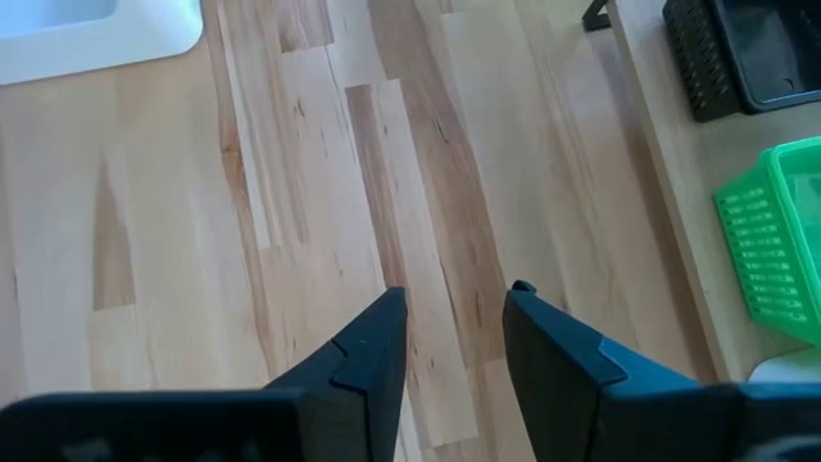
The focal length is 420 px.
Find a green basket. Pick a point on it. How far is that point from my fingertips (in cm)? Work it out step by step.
Where the fingertips would meet: at (460, 303), depth ≈ 10.9 cm
Green basket: at (767, 204), depth ≈ 23.3 cm
Forward = object depth − fingertip depth = 23.3 − 10.9 = 12.4 cm
Right of the fingertips ≈ 18.6 cm
Down from the fingertips ≈ -3.4 cm
Distance = √(forward² + right² + down²) = √(12.4² + 18.6² + (-3.4)²) = 22.6 cm
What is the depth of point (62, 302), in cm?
30.0
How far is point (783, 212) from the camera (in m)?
0.224
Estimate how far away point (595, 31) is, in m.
0.345
